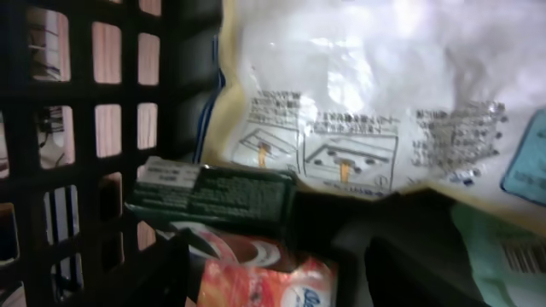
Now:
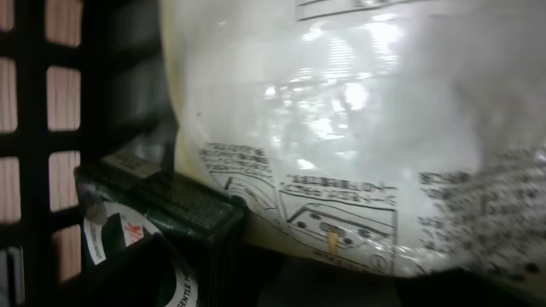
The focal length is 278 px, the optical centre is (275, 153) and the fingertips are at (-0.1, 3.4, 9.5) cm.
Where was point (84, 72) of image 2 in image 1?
[161, 38]
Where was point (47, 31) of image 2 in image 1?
[139, 2]
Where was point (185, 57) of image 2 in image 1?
[245, 24]
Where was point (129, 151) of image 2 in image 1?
[191, 105]
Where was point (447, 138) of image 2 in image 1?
[436, 86]
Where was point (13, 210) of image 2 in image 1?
[114, 146]
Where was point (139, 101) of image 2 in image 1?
[200, 63]
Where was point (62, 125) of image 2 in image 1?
[147, 80]
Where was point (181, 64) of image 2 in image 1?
[240, 29]
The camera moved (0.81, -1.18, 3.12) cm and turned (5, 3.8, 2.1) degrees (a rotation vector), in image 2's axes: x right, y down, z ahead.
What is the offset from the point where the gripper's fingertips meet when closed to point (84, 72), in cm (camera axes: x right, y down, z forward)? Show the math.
In image 1: (161, 38)
Lens distortion: small
Without the rotation = (161, 38) rotated by (-5, -3.8, -2.1) degrees = (139, 67)
Shift in x = 139 - 84 = 55 px
Pixels from centre = 139 - 275 = -136 px
Depth = (focal length * move right - pixels from centre * move ahead) / shift = (278 * 0.81 - (-136) * 3.12) / 55 = (225.18 - (-424.32)) / 55 = 649.5 / 55 = 11.8 cm
Right of the camera = (x - centre x) * depth / focal length = (84 - 275) * 11.8 / 278 = -8.1 cm
Down from the camera = (y - centre y) * depth / focal length = (72 - 153) * 11.8 / 278 = -3.4 cm
From the fingertips = (right, down, depth) - fingertips = (-8.1, -3.4, 11.8) - (-0.1, 3.4, 9.5) = (-8.0, -6.8, 2.3) cm
Between the fingers? no
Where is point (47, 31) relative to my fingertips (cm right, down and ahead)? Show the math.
In image 1: (139, 2)
Lens distortion: small
Without the rotation = (139, 2) rotated by (-5, -3.8, -2.1) degrees = (117, 33)
Shift in x = 117 - 47 = 70 px
Pixels from centre = 117 - 275 = -158 px
Depth = (focal length * move right - pixels from centre * move ahead) / shift = (278 * 0.81 - (-158) * 3.12) / 70 = (225.18 - (-492.96)) / 70 = 718.14 / 70 = 10.3 cm
Right of the camera ≈ -8.6 cm
Down from the camera ≈ -4.6 cm
From the fingertips = (right, down, depth) - fingertips = (-8.6, -4.6, 10.3) - (-0.1, 3.4, 9.5) = (-8.5, -8.0, 0.8) cm
Between the fingers? no
